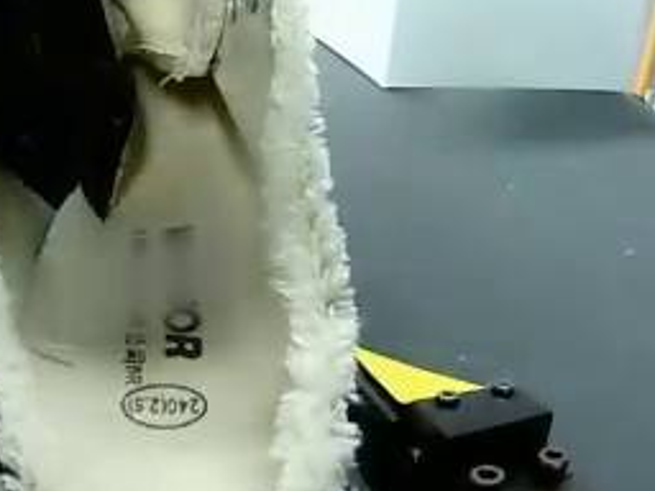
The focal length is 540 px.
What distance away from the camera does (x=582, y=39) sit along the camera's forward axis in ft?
1.29

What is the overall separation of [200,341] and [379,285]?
0.08 meters

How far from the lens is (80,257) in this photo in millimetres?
138

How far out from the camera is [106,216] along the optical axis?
0.15 m

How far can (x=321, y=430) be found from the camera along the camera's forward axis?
8.7 cm

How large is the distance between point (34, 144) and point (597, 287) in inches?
8.49

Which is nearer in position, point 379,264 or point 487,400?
point 487,400

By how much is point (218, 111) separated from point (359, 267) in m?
0.07

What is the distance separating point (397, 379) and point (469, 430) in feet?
0.08

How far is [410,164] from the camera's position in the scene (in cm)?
25.8

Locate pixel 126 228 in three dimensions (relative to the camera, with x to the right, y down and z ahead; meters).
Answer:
(-0.058, -0.004, 0.148)

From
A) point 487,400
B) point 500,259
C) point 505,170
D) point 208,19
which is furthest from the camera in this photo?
point 505,170

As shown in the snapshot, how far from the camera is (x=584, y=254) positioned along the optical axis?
223 millimetres

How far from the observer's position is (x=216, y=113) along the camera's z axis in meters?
0.16

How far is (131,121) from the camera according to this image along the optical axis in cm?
14.9

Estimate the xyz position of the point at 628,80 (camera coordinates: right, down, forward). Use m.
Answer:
(0.309, -0.142, 0.456)

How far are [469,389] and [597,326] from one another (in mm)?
121

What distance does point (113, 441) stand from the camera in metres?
0.09

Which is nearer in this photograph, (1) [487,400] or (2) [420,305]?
(1) [487,400]

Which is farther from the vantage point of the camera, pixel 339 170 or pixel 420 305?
pixel 339 170

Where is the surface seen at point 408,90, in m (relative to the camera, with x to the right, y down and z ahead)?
(0.056, -0.098, 0.340)

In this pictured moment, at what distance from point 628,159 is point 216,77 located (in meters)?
0.29

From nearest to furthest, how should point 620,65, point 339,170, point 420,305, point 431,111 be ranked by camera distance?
point 420,305 → point 339,170 → point 431,111 → point 620,65
